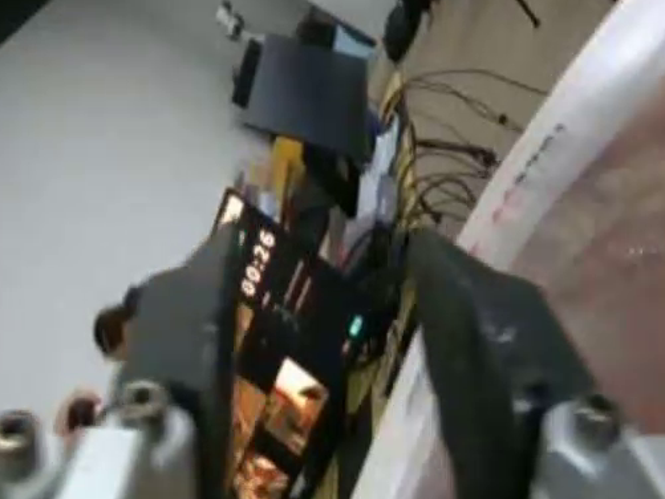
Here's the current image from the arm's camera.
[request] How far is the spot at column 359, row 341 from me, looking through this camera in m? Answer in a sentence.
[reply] Looking through the camera, the spot at column 359, row 341 is about 1.42 meters away.
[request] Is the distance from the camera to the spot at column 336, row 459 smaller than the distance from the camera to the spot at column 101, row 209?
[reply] yes
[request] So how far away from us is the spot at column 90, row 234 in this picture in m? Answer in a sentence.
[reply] The camera's distance to the spot at column 90, row 234 comes out to 4.27 meters.
